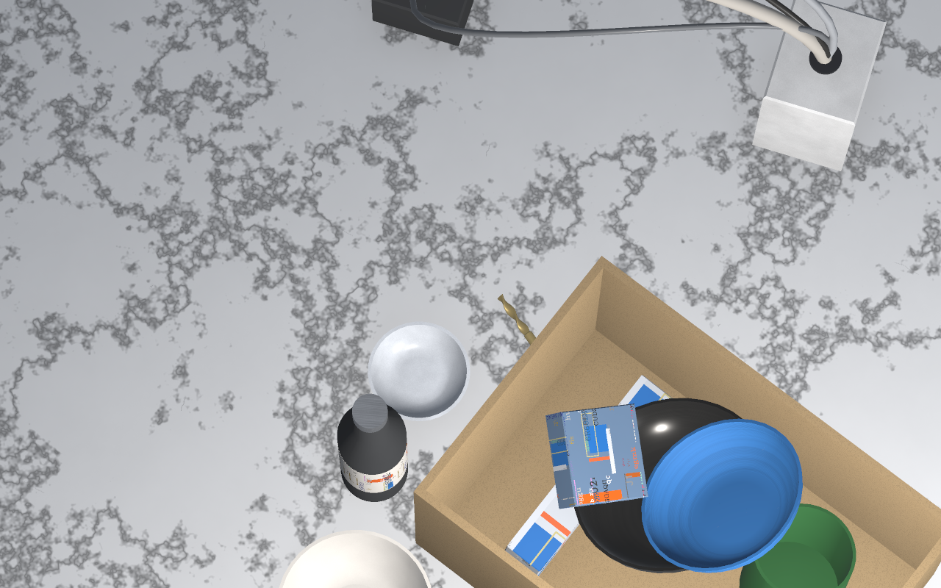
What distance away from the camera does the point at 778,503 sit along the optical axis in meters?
3.73

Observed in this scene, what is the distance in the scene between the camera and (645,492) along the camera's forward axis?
12.285 ft

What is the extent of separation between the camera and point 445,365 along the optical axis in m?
3.95

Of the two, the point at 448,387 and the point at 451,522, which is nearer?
the point at 451,522

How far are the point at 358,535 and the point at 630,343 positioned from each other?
29.6 cm

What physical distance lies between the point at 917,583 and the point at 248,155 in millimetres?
749

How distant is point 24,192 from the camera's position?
3992 millimetres

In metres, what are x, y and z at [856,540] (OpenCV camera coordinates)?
(0.342, 0.219, 3.912)

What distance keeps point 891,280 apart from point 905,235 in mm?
44

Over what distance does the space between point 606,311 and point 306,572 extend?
0.35 metres

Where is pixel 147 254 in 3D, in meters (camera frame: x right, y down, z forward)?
(-0.292, -0.036, 3.978)

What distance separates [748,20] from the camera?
4.04 metres

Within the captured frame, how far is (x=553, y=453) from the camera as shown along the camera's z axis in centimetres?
372.8

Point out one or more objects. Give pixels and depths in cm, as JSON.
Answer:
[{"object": "box", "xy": [596, 456], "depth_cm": 372.4}]

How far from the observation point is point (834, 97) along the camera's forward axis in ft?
12.67

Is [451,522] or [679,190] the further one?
[679,190]

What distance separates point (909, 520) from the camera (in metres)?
3.77
